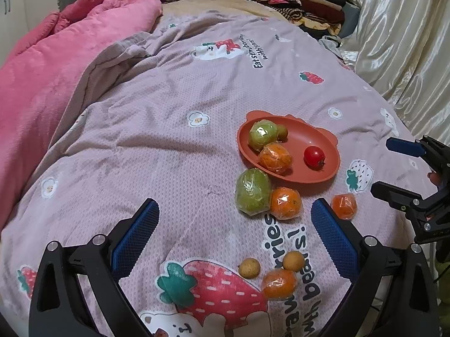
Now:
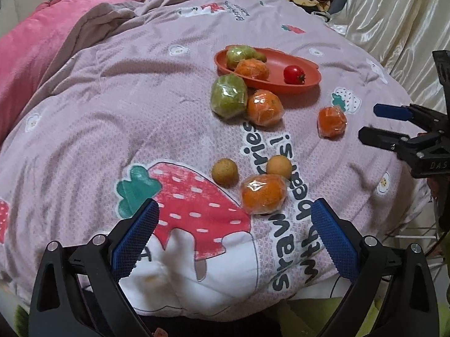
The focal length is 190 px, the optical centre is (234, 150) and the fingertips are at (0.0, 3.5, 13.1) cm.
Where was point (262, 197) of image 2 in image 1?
[279, 293]
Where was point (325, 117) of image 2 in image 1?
[338, 207]
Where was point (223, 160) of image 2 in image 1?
[248, 260]
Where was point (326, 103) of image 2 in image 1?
[341, 183]
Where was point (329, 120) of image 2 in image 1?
[341, 210]
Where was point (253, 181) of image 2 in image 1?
[273, 281]
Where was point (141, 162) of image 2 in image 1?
[176, 259]
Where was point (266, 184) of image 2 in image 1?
[283, 285]
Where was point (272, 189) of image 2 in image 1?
[288, 287]
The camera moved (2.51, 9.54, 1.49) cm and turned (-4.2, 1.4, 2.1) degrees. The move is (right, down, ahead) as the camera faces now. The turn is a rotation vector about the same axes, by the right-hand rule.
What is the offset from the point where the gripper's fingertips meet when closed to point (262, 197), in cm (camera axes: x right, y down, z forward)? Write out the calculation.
Match in image 1: (279, 293)
Lens distortion: too large to triangulate
Depth by eye ≈ 14.6 cm
Right of the camera = (x - centre x) × depth / focal length = (262 - 234) × 14.6 / 190 = 2.2 cm
Down from the camera = (y - centre y) × depth / focal length = (197 - 150) × 14.6 / 190 = 3.6 cm
Offset = (right, down, depth) - fingertips = (2.2, 3.6, 14.6) - (0.0, 3.5, 13.1) = (2.2, 0.1, 1.5) cm
Between the fingers? maybe
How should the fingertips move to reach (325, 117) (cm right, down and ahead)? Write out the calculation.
Match in image 1: (338, 207)
Lens distortion: too large to triangulate
Depth by eye ≈ 21.2 cm
Right of the camera ≈ 11.2 cm
Down from the camera ≈ -4.0 cm
Offset = (right, down, depth) - fingertips = (11.2, -4.0, 21.2) - (0.0, 3.5, 13.1) = (11.2, -7.5, 8.1) cm
Between the fingers? no
